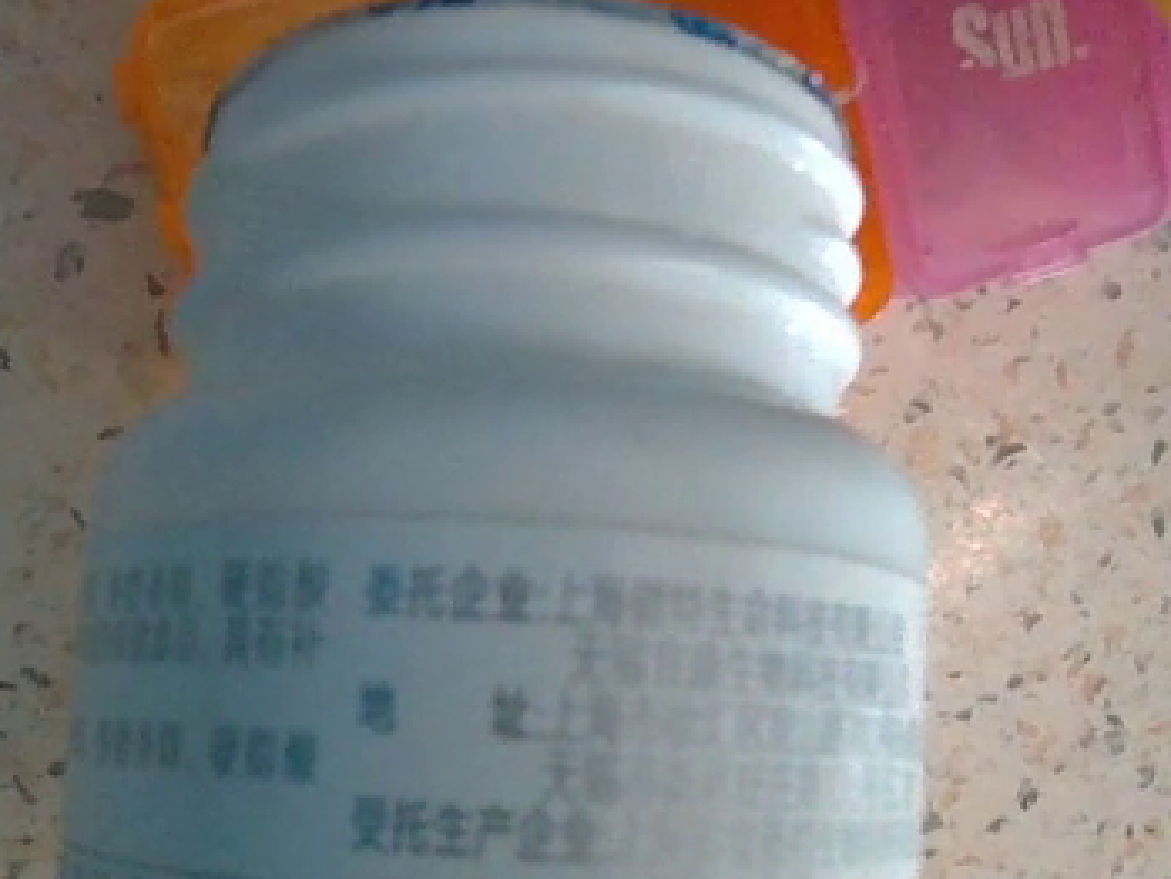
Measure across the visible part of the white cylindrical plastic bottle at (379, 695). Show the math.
Physical span ≈ 4.1 cm
Edges: (78, 682), (916, 719)
Span in the image = sqrt((916 - 78)^2 + (719 - 682)^2) = 839 px
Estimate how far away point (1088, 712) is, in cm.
14.8
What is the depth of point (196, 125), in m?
0.103
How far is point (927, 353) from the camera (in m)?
0.137
